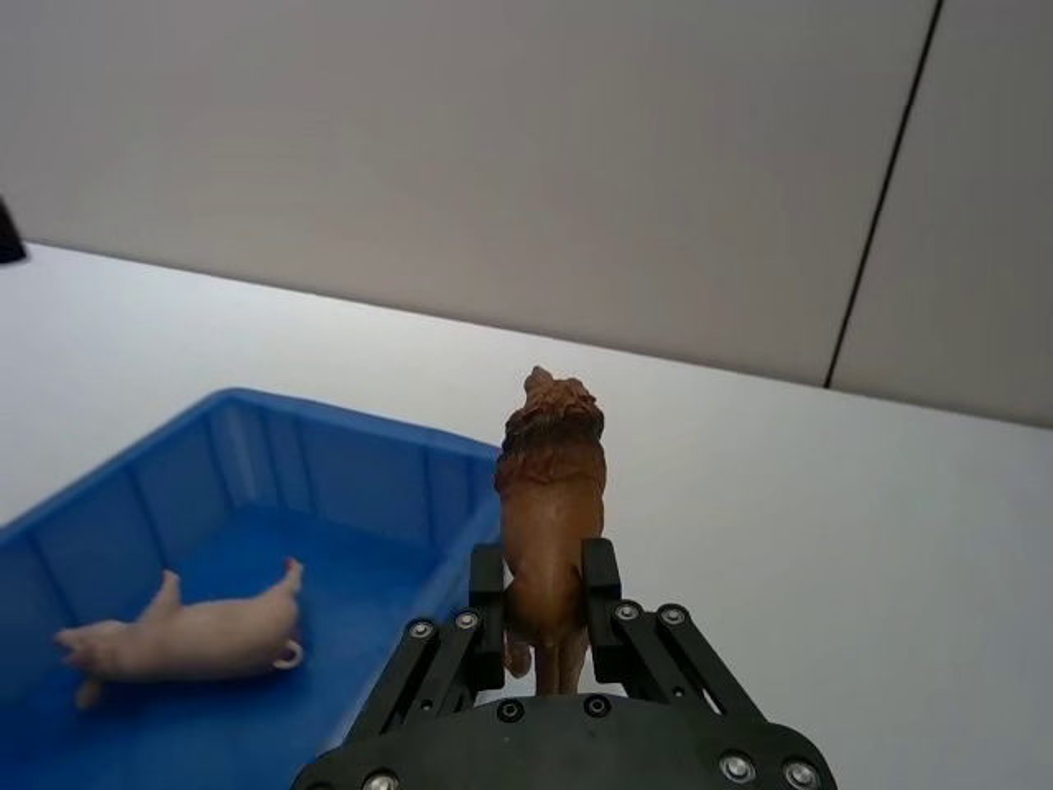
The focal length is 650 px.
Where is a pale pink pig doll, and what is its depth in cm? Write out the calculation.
Position in the image: (183, 636)
Edge pixels: (173, 573), (194, 680)
Span in the image = √((194 − 173)² + (680 − 573)²) = 109 px
Actual span ≈ 4.7 cm
Distance = focal length × actual span / span in the image = 650 × 4.7 / 109 = 28.0 cm
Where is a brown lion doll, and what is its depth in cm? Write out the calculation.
Position in the image: (552, 502)
Edge pixels: (502, 530), (603, 530)
Span in the image = 603 − 502 = 101 px
Actual span ≈ 2.6 cm
Distance = focal length × actual span / span in the image = 650 × 2.6 / 101 = 16.7 cm
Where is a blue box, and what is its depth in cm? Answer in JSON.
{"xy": [265, 478], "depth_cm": 35.5}
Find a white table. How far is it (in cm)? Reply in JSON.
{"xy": [823, 496], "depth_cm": 38.5}
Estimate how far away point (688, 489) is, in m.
0.390
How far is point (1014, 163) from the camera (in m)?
0.386
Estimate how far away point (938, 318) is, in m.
0.445
